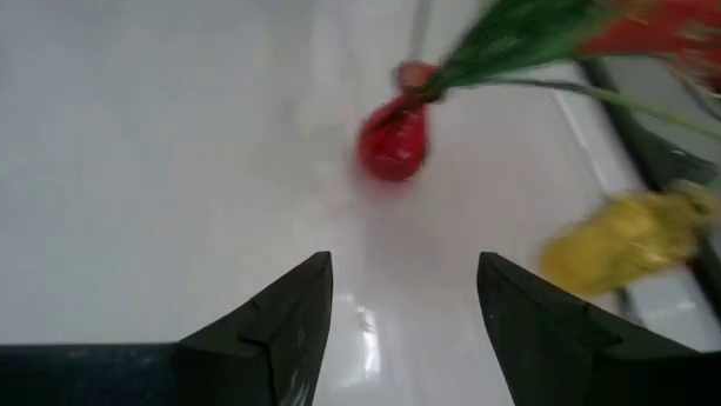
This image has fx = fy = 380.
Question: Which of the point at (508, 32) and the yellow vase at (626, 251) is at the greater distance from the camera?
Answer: the yellow vase at (626, 251)

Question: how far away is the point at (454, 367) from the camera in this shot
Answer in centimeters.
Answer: 28.6 centimeters

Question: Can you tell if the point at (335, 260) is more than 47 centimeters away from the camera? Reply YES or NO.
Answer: NO

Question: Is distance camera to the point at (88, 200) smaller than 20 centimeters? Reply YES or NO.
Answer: NO

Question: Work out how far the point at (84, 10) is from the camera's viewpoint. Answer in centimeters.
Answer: 38.6 centimeters

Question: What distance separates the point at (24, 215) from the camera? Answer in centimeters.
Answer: 28.1 centimeters

